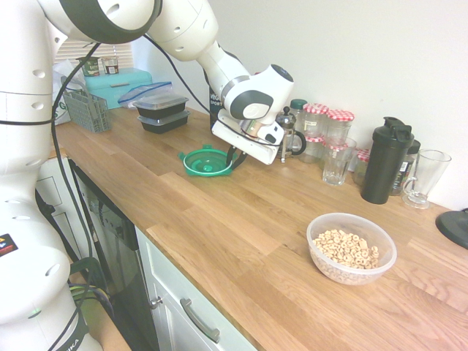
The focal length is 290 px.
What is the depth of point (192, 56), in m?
0.478
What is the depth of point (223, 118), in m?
0.787
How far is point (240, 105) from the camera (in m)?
0.631
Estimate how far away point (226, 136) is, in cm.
81.8
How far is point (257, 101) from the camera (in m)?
0.633
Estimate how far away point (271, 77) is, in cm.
64.9
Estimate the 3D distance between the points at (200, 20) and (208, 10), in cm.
2.4
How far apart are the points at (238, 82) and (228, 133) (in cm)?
19.8
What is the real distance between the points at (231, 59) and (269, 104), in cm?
14.1
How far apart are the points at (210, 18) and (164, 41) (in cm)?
8.0
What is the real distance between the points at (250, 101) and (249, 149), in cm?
20.9
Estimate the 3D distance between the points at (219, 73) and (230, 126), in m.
0.167
